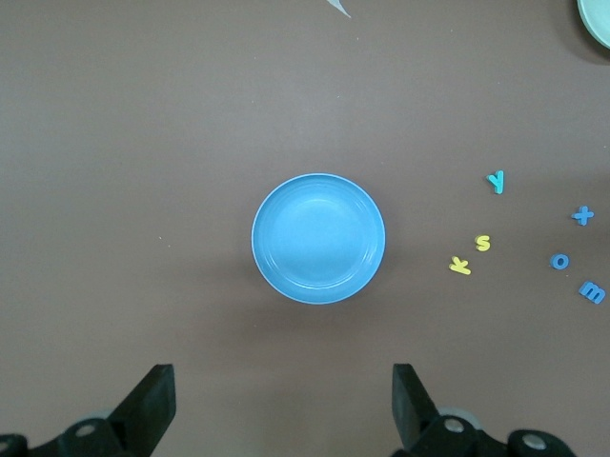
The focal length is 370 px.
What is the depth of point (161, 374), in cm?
13.8
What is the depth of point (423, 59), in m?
0.53
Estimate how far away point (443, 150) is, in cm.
55.2
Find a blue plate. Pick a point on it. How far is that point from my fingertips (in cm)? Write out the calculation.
Where the fingertips would meet: pixel (284, 372), depth ≈ 16.4 cm
Blue plate: pixel (318, 238), depth ≈ 56.6 cm
Forward = object depth − fingertip depth = 56.6 − 16.4 = 40.2 cm
Right of the fingertips ≈ 2.7 cm
Down from the fingertips ≈ -5.3 cm
Distance = √(forward² + right² + down²) = √(40.2² + 2.7² + (-5.3)²) = 40.6 cm
